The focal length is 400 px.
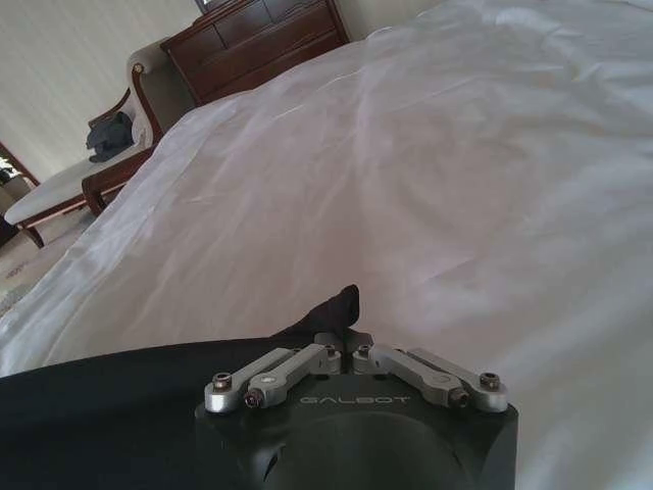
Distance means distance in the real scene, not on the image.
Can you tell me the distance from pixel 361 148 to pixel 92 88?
142.00 inches

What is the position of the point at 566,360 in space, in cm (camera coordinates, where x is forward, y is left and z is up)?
(22.9, -14.2, -6.5)

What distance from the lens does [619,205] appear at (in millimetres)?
299

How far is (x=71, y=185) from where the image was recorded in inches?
119.64

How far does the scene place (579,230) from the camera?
0.981 feet

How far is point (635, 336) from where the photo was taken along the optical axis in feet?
0.73

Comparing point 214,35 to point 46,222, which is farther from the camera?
point 46,222

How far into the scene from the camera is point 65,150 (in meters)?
3.66

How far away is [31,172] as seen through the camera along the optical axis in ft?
12.52

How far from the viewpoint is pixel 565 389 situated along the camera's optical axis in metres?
0.22

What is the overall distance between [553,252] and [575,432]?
140mm

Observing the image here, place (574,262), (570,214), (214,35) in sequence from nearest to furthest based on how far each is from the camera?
1. (574,262)
2. (570,214)
3. (214,35)

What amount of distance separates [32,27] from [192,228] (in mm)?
3616

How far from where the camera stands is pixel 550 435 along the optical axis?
0.20 metres

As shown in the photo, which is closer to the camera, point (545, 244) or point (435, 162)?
point (545, 244)

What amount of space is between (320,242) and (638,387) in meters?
0.29

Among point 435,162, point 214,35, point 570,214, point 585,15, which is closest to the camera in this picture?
point 570,214

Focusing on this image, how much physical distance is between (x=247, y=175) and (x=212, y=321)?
1.078 ft

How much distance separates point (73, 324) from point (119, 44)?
3.35 m

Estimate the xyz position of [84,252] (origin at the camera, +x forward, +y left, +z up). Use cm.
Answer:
(76.8, 46.0, -0.8)

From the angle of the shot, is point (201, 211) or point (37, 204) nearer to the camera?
point (201, 211)

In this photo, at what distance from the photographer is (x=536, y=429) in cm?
20.5

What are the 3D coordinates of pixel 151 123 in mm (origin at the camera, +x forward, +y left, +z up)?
(2692, 1154, 850)
